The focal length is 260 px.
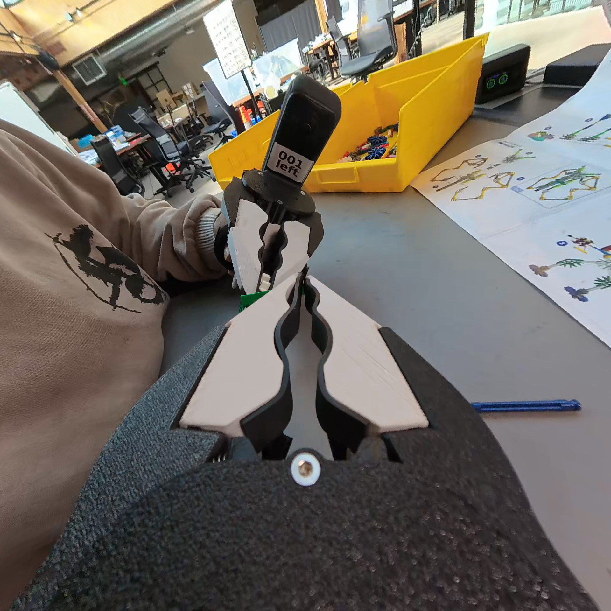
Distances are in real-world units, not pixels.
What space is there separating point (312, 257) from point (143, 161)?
4.87 m

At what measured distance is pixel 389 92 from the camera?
52.0 cm

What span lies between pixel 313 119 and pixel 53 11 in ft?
26.36

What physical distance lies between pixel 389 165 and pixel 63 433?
0.43 meters

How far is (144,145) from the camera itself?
369.1 centimetres

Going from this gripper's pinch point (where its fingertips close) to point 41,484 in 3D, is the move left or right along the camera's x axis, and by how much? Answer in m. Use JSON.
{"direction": "left", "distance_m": 0.181}

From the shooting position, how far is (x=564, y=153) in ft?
0.94

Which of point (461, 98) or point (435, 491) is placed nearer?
point (435, 491)

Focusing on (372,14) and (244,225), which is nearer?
(244,225)

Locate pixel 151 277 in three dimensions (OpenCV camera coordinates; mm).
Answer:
(-229, -42, 383)

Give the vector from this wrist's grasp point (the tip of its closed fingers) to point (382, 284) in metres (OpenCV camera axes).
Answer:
(0.078, -0.007, 0.106)

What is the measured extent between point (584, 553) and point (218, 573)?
163 millimetres

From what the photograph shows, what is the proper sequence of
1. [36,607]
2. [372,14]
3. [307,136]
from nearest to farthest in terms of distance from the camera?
[36,607] → [307,136] → [372,14]

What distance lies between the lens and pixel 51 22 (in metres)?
4.62

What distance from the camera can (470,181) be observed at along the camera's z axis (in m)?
0.32

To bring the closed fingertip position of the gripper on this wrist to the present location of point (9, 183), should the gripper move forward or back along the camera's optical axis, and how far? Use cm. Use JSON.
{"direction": "forward", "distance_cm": 9.9}

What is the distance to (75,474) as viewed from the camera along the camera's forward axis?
189mm

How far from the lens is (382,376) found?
77 millimetres

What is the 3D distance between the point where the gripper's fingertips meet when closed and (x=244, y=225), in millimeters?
78

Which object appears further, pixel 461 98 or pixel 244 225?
pixel 461 98

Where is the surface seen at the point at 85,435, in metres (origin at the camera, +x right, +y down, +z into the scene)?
(-0.175, 0.104, 0.204)

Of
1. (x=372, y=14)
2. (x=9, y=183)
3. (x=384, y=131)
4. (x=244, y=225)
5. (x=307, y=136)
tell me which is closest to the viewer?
(x=244, y=225)

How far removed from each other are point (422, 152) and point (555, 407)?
1.165 ft

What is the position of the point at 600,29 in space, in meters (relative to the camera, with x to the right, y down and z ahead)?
(2.757, -2.587, 2.400)

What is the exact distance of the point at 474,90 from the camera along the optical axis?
43.0 cm

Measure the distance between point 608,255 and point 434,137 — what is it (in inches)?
10.89

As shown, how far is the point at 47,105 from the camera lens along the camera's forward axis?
4962mm
